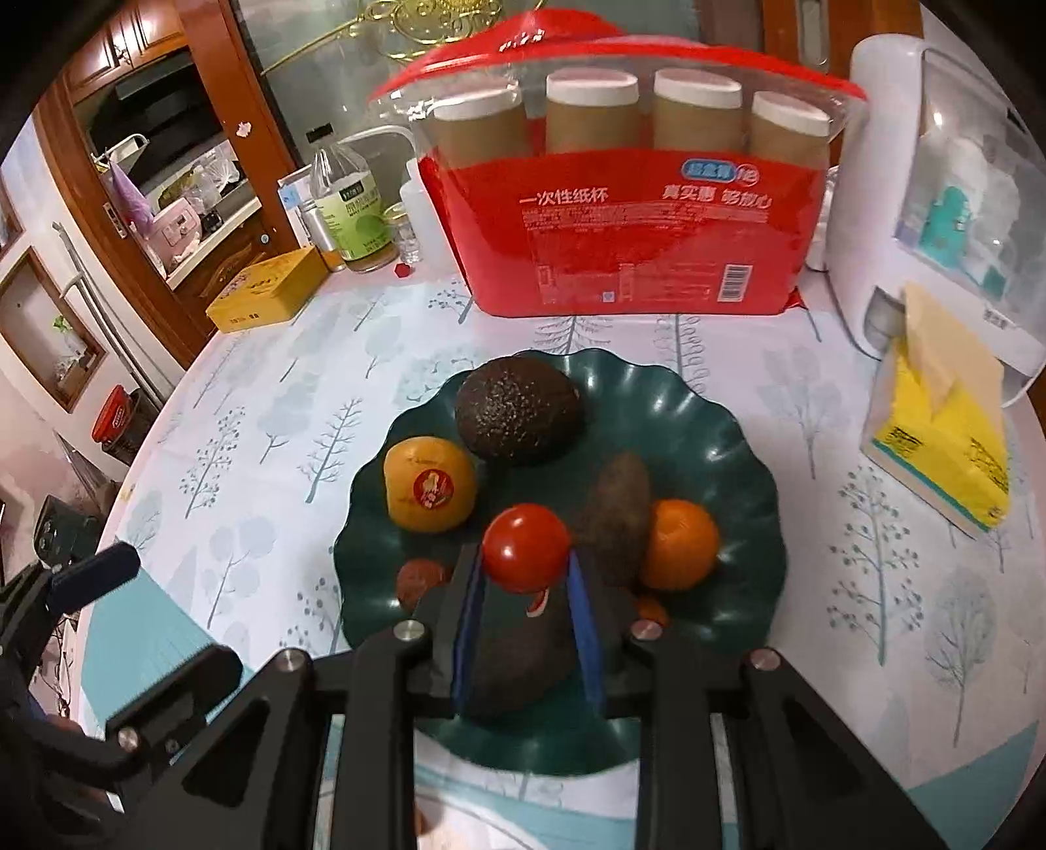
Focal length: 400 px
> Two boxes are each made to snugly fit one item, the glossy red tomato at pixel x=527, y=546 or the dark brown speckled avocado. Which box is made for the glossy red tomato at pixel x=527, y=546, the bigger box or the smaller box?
the smaller box
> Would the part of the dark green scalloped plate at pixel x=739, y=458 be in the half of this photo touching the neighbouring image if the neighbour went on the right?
yes
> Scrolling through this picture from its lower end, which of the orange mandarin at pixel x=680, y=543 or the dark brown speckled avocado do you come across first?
the orange mandarin
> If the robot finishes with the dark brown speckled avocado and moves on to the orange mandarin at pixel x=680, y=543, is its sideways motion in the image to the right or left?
right
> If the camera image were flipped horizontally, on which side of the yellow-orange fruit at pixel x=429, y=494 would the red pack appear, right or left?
left
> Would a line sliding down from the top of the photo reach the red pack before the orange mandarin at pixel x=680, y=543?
yes
